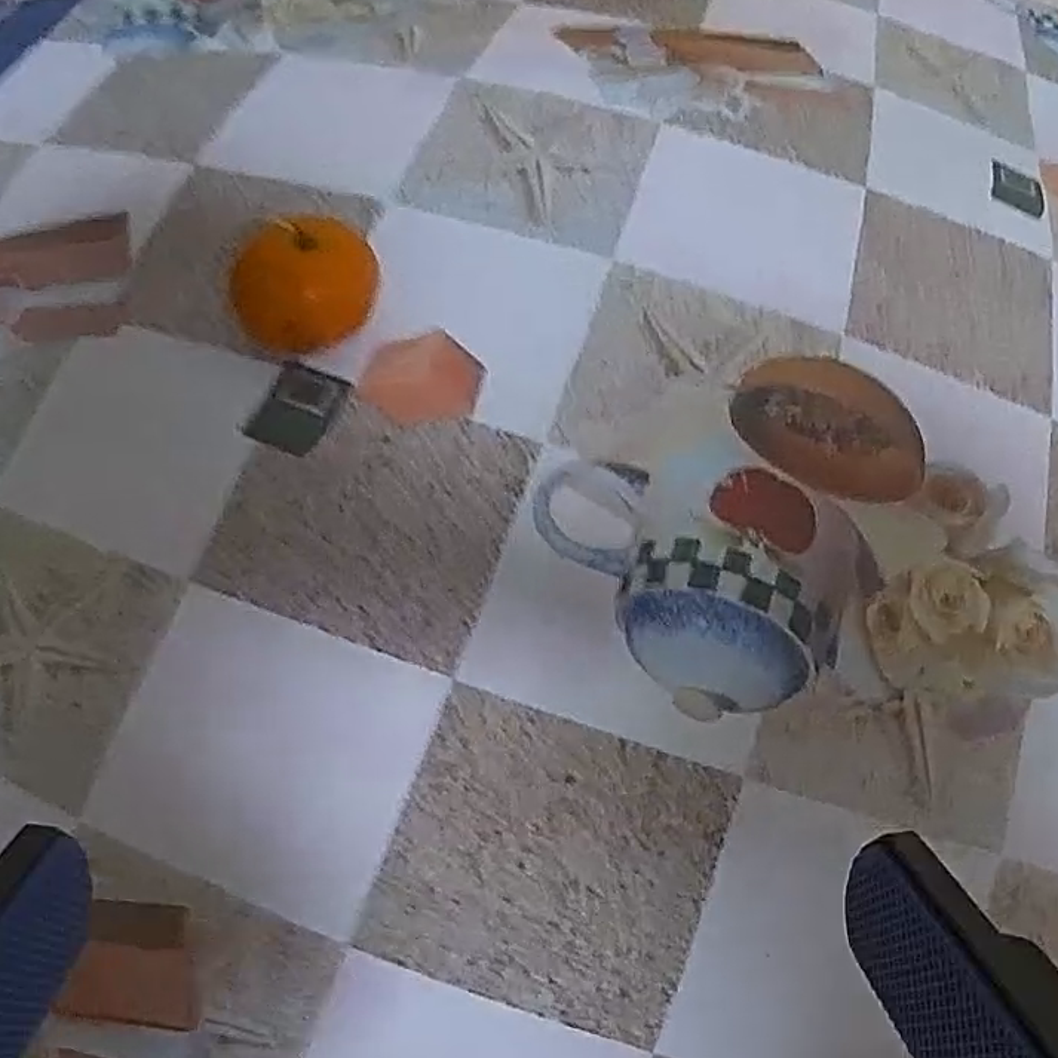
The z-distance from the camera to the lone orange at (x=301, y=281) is 0.210 meters.
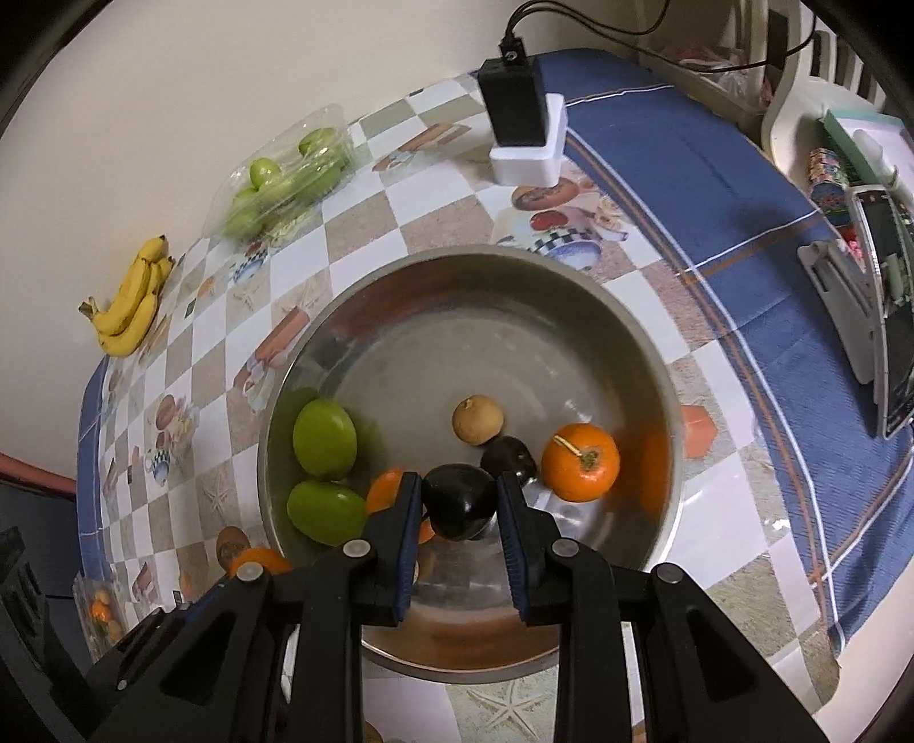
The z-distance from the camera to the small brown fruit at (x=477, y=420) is 0.172 meters.
